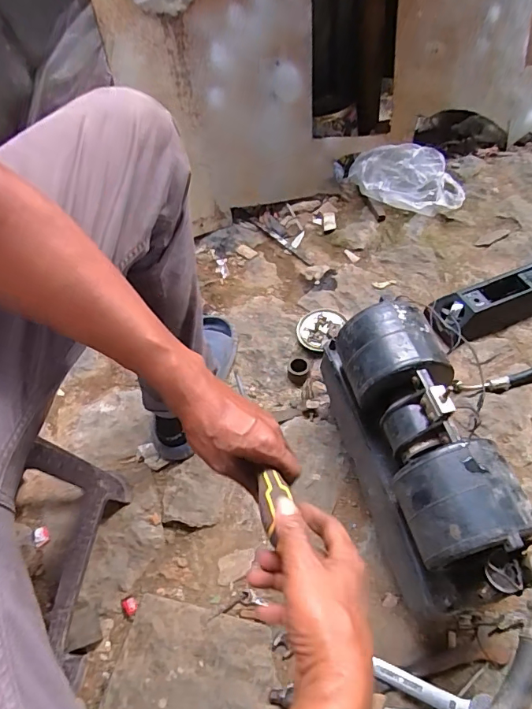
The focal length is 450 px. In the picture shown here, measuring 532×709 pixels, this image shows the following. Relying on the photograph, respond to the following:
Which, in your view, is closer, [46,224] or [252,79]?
[46,224]

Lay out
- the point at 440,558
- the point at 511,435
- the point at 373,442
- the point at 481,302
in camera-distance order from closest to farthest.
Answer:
1. the point at 440,558
2. the point at 373,442
3. the point at 511,435
4. the point at 481,302

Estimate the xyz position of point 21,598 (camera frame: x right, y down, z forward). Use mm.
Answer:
(-179, 181, 345)

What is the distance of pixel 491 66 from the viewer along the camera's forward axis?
1154mm

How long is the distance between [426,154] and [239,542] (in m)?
0.962

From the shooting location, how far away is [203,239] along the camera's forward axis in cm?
111.9

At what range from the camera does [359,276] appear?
1.012 m

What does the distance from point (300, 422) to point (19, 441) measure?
50.2cm

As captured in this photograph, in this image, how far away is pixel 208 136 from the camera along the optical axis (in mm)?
1052

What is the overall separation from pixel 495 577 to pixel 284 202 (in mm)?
974

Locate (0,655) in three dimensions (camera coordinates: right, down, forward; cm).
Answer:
(-17.1, 19.7, 30.3)

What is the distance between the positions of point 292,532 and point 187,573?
1.434ft

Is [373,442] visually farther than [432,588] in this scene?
Yes

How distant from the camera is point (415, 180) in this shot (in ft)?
3.654

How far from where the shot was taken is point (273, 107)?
1.043 m

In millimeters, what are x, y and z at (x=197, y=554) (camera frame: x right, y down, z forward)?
(-103, 312, 701)

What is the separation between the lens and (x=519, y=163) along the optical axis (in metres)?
1.225

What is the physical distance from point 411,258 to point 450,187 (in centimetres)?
28.2

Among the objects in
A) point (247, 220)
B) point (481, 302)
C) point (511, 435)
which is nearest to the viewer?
point (511, 435)

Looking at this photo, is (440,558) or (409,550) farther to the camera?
(409,550)

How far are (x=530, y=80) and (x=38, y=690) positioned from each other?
159.2 cm

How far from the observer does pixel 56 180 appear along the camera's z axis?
1.470 ft

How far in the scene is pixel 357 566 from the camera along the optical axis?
31.3 centimetres
